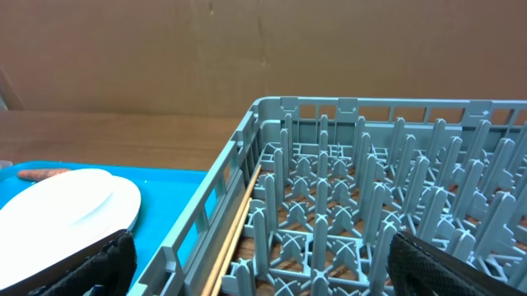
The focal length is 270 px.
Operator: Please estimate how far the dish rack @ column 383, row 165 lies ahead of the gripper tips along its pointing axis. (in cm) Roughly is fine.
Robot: 30 centimeters
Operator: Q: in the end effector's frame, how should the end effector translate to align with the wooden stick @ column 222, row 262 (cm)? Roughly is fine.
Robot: left by 4 centimeters, down by 14 centimeters
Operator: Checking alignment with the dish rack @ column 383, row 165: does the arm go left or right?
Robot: right
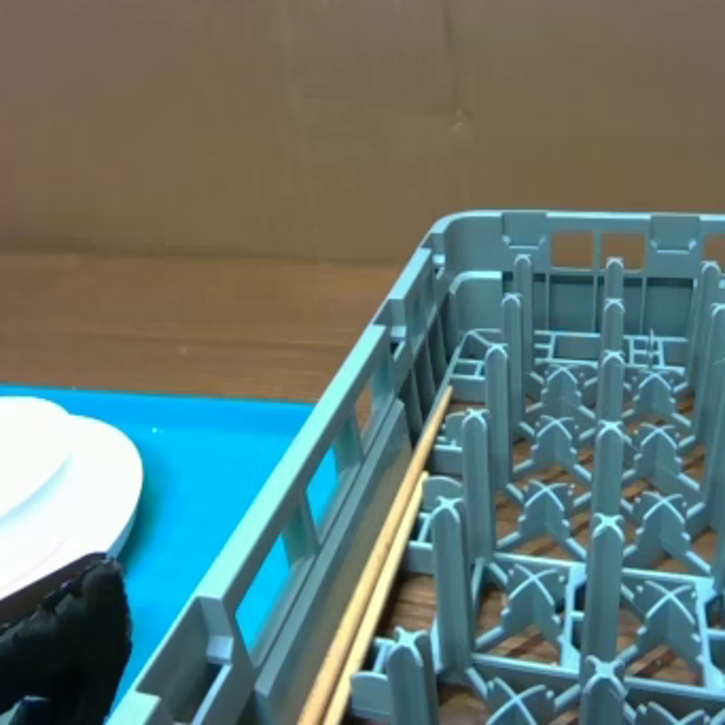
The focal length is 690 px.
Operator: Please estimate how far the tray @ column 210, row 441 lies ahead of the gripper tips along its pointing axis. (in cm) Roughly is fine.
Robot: 28 centimeters
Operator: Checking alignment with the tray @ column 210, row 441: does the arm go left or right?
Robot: left
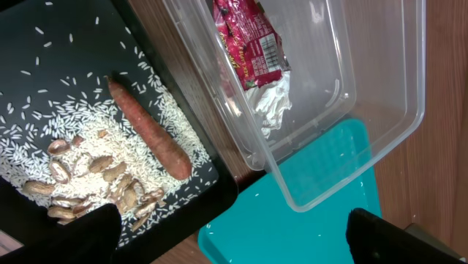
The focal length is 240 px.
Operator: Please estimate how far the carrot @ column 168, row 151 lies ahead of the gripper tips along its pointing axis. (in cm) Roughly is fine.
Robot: 14 centimeters
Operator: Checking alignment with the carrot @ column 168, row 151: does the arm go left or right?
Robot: left
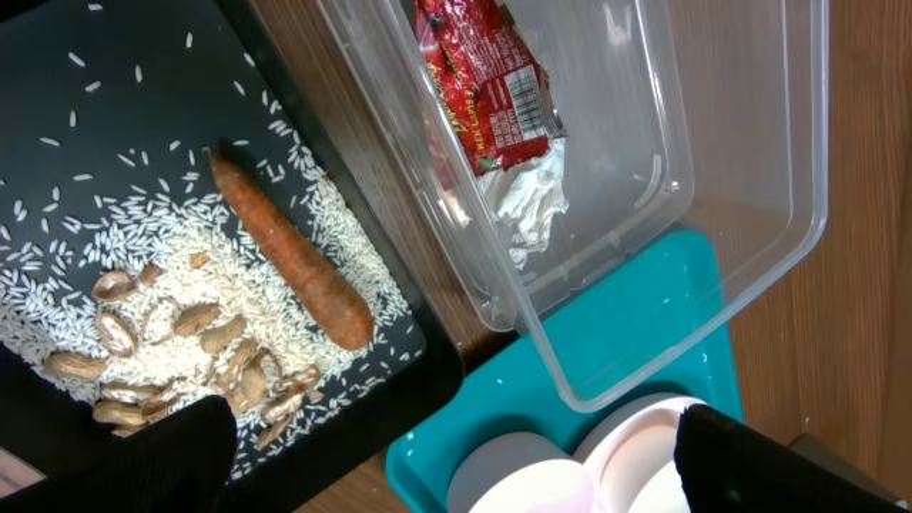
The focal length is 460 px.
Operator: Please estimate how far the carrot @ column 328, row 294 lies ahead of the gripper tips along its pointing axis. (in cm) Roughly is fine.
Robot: 14 centimeters
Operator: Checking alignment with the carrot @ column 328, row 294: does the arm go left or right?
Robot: left
